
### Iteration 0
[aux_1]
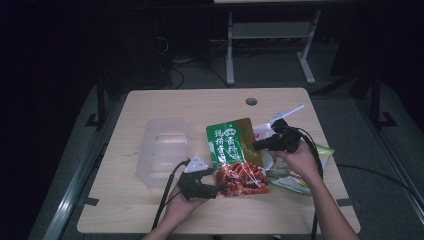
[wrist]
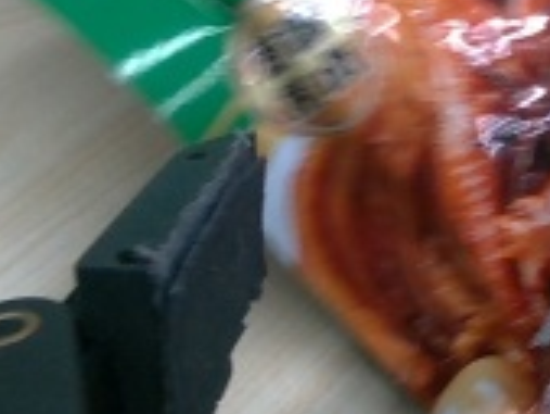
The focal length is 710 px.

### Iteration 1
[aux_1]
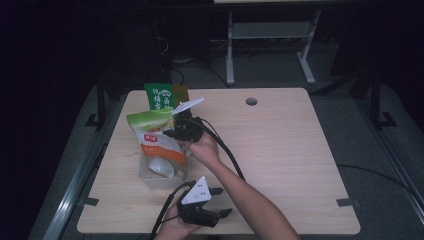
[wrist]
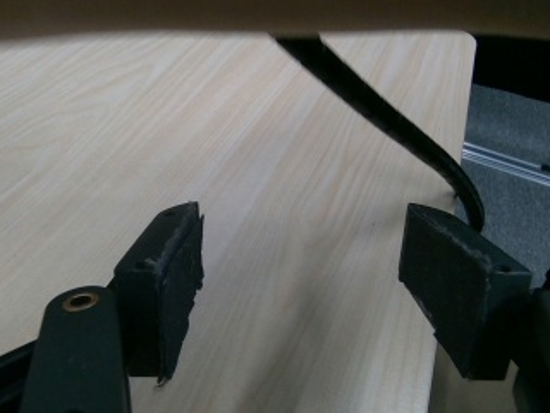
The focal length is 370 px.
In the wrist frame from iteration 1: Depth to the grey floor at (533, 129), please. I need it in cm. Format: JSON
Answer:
{"value_cm": 135.6}
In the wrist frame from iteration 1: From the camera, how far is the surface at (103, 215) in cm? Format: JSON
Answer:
{"value_cm": 19.4}
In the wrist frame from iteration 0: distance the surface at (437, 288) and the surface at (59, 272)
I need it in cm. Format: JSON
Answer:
{"value_cm": 7.4}
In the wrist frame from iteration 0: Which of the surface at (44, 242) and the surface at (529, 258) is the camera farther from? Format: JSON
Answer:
{"value": "surface at (44, 242)"}
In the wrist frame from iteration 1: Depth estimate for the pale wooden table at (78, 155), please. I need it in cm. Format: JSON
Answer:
{"value_cm": 22.0}
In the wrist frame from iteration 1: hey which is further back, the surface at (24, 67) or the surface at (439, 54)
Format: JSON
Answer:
{"value": "surface at (439, 54)"}
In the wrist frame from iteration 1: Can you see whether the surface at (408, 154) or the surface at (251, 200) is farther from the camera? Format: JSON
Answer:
{"value": "surface at (408, 154)"}
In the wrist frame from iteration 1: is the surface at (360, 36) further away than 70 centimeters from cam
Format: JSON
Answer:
{"value": false}
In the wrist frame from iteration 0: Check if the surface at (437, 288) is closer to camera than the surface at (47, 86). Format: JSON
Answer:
{"value": true}
